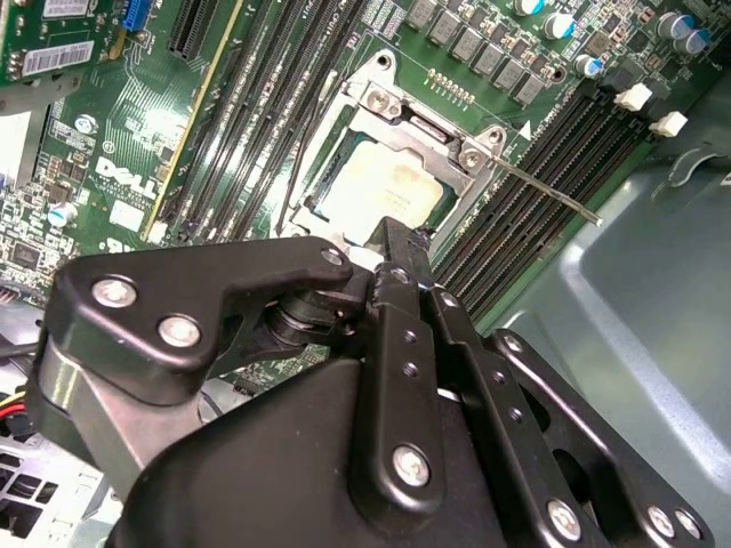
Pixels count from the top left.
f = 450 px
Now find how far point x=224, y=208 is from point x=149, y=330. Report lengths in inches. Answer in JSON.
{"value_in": 5.7}

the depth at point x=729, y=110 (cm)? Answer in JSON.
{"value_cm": 17.2}

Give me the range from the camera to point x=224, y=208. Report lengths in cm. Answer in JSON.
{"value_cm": 20.2}

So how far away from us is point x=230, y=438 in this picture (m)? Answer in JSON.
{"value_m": 0.061}

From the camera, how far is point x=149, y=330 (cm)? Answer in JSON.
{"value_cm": 6.5}

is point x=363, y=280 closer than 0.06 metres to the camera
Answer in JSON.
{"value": false}

